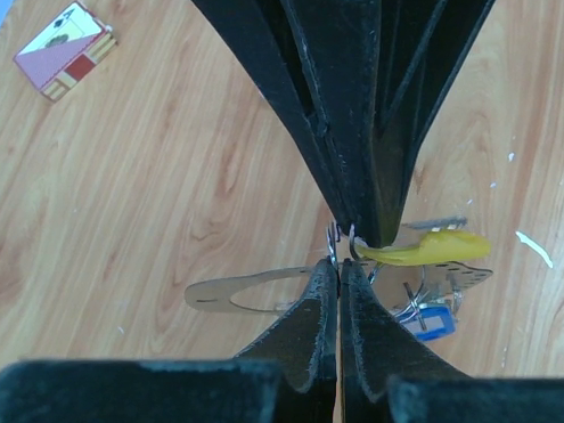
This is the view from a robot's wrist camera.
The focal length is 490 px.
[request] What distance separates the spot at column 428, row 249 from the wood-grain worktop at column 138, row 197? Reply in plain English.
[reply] About 35.7 centimetres apart.
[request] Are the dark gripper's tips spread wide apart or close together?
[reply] close together
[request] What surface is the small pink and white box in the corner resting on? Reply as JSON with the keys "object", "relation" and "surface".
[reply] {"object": "small pink and white box", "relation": "on", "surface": "wood-grain surface"}
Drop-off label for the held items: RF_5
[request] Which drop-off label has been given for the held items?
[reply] RF_5
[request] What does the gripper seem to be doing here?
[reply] picking up a bunch of small items
